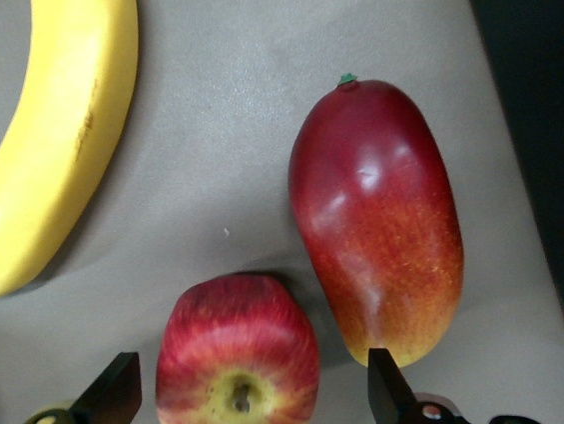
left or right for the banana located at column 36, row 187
left
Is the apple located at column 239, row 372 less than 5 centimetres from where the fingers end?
yes
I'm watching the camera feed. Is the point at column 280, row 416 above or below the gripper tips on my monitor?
below
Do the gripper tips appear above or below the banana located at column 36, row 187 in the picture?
below
